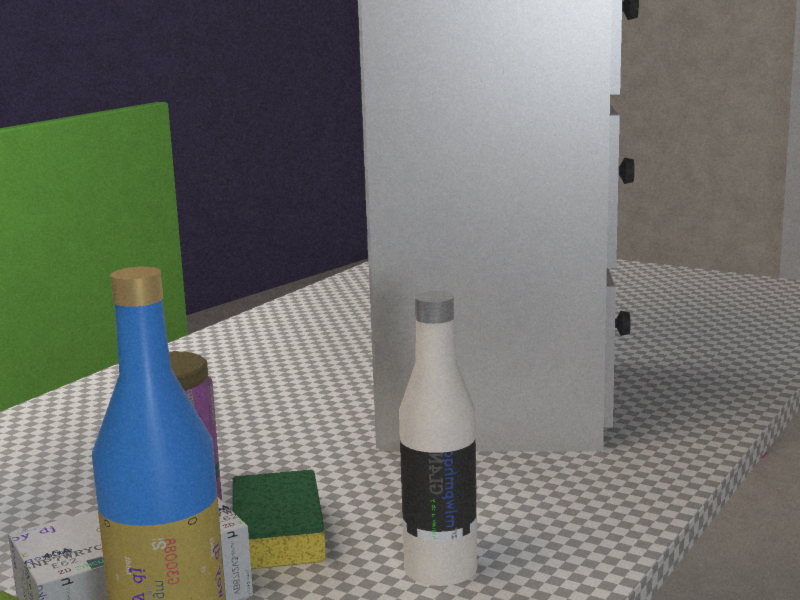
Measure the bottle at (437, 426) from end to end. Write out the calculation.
True span ≈ 23.6 cm
Edge pixels: (433, 291), (442, 585)
Span in the image = sqrt((442 - 433)^2 + (585 - 291)^2) = 294 px
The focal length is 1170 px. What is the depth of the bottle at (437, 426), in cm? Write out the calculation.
Depth = focal length * true span / span in the image = 1170 * 23.6 / 294 = 93.9 cm
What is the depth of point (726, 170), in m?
4.25
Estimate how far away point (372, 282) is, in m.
1.14
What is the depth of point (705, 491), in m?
1.07
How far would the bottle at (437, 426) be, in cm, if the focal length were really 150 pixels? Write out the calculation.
Depth = focal length * true span / span in the image = 150 * 23.6 / 294 = 12.0 cm
